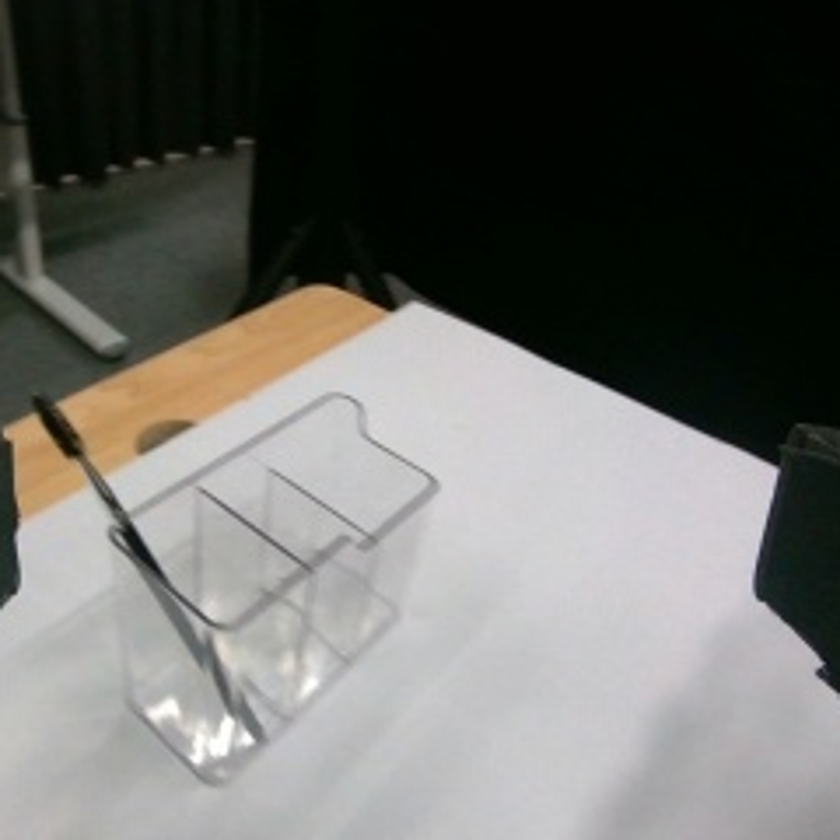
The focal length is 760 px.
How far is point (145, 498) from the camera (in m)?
0.417
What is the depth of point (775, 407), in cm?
110.1
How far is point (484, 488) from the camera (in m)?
0.454
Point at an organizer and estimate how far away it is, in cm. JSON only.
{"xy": [229, 656], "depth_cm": 24.2}
